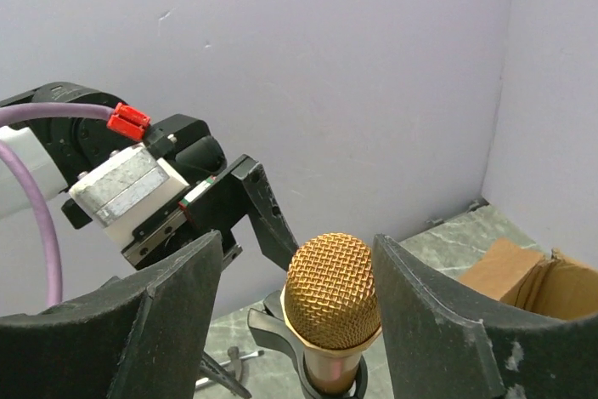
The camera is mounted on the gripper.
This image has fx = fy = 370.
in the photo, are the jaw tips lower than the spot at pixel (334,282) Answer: no
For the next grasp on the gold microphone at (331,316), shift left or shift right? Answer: right
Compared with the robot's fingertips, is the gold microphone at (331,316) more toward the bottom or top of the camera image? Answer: bottom
